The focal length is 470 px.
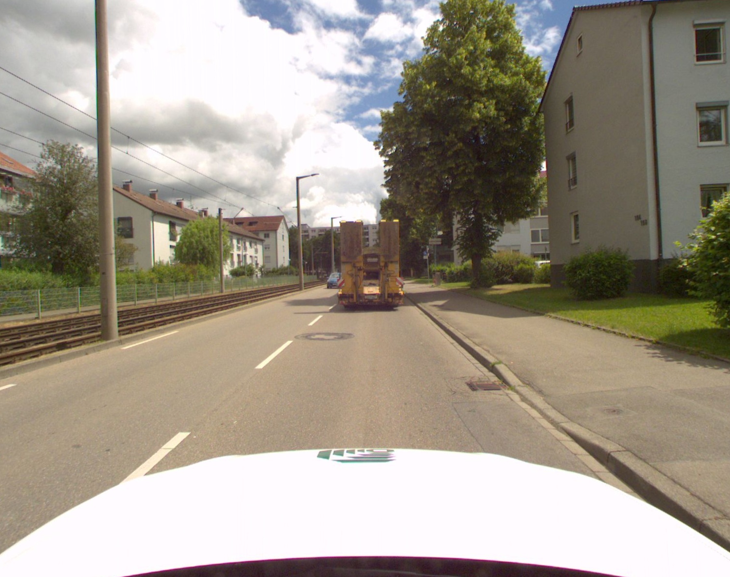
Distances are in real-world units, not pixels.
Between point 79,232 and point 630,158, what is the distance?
967 inches

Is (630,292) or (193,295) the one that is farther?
(193,295)

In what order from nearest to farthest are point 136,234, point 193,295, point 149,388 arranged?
point 149,388, point 193,295, point 136,234

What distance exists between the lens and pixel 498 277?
104 feet

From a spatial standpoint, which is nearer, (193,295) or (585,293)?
(585,293)

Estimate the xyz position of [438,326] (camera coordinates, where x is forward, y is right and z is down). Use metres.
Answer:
(13.00, 1.98, 1.00)

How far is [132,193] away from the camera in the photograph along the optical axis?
52.5 metres

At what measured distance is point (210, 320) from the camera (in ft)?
49.6

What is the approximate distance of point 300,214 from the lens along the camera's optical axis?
3965 cm

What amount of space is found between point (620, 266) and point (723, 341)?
27.5ft

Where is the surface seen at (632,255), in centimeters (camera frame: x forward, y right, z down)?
(1674, 926, -118)

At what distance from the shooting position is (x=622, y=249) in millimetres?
15684

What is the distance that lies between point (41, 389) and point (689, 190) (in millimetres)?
17794

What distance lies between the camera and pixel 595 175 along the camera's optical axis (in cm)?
1925

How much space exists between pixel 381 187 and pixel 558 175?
352 inches

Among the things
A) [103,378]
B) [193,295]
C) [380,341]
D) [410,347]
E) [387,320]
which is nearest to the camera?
[103,378]

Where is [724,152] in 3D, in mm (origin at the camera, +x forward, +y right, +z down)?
(15235, 11381, -4276)

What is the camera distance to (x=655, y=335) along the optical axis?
8.29 metres

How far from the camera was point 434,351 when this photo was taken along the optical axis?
8.96m

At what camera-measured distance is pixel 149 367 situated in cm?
771

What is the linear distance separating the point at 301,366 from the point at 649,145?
46.0 ft

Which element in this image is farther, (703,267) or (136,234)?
(136,234)

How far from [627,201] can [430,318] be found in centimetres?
838
